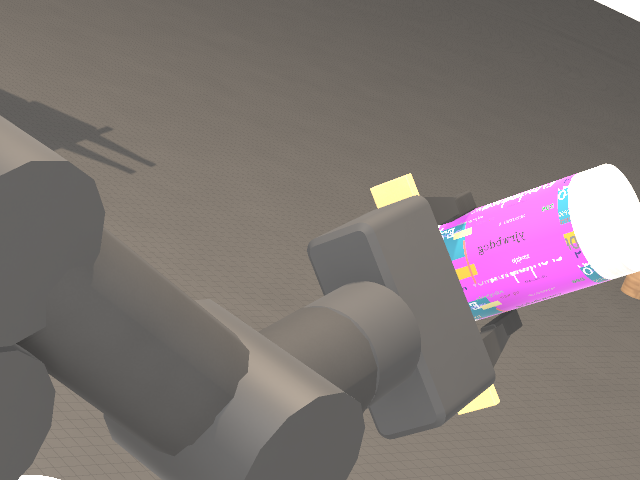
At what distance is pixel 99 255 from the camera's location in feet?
1.72

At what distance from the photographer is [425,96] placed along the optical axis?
7.453ft

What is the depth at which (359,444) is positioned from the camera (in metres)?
0.60

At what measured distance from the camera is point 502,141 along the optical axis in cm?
216.3

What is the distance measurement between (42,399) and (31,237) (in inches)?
2.72

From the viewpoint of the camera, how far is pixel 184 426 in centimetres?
55.5

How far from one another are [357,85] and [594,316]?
2.435ft

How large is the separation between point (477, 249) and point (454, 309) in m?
0.07

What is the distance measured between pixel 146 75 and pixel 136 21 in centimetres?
27.7

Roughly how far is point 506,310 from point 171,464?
10.79 inches

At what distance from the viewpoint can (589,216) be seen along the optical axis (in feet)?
2.44

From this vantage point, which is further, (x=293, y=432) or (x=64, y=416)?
(x=64, y=416)

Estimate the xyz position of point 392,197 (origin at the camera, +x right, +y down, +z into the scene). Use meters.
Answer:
(0.035, -0.020, 0.742)

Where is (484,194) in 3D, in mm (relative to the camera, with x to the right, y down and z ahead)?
(196, -54, 1839)

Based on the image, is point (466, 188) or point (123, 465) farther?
point (466, 188)

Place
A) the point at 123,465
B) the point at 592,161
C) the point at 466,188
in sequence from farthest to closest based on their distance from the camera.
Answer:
the point at 592,161 > the point at 466,188 > the point at 123,465

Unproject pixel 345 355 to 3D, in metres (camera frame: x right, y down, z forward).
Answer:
(0.010, 0.046, 0.621)

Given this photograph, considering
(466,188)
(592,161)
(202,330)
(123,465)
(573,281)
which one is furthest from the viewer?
(592,161)

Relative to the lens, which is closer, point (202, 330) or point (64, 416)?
point (202, 330)

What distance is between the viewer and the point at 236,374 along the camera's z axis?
562 millimetres

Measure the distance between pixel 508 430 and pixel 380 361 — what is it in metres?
0.55

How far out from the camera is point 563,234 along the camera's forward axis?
750mm

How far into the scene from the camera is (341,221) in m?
1.53
